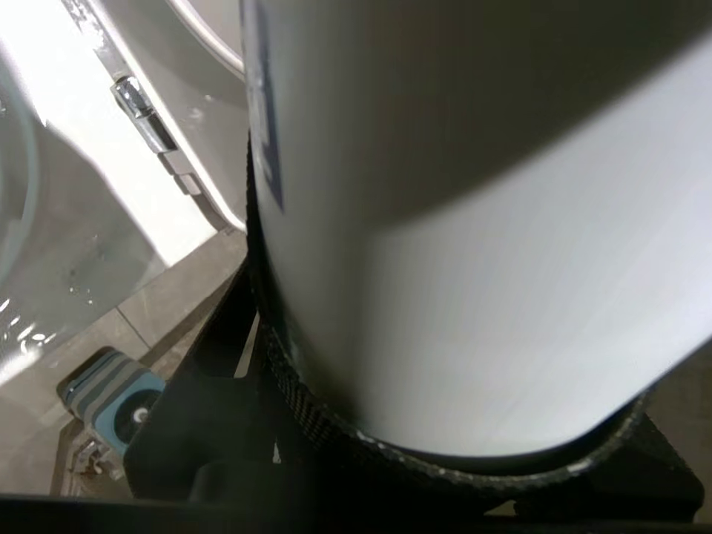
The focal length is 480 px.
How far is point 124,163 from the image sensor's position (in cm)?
36.5

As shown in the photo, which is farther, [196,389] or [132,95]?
[132,95]

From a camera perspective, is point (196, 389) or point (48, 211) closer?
point (196, 389)

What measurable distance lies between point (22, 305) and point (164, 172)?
14.3cm

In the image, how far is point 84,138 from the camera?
343mm

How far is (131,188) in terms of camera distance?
372mm

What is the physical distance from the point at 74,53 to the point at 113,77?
0.028 metres

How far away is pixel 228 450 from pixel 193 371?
16mm

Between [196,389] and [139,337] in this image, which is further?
[139,337]

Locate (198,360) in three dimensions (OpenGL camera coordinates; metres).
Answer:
(-0.028, -0.016, -0.082)

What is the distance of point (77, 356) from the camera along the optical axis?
0.730 m

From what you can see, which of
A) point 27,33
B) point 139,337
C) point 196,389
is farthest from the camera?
point 139,337

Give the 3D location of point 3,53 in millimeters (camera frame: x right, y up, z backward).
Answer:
(-231, 139, -304)

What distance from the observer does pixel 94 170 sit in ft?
1.152

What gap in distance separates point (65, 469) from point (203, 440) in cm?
83.2

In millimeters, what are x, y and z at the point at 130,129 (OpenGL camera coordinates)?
(-175, 107, -364)

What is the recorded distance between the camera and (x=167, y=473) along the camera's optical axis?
0.066 metres

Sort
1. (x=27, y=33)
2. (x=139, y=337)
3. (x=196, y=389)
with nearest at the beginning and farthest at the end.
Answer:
1. (x=196, y=389)
2. (x=27, y=33)
3. (x=139, y=337)

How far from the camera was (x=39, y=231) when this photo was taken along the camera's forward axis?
333mm

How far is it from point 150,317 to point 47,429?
22.4 centimetres

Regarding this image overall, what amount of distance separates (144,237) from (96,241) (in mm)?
37

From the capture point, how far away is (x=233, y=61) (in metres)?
0.277

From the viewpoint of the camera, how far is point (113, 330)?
2.500 feet
